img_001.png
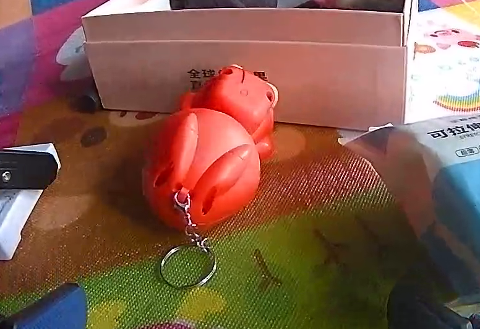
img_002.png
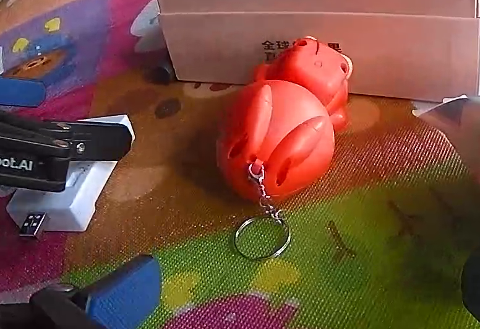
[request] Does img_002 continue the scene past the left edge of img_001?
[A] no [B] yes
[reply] B
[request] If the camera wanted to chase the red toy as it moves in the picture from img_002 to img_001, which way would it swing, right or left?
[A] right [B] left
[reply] B
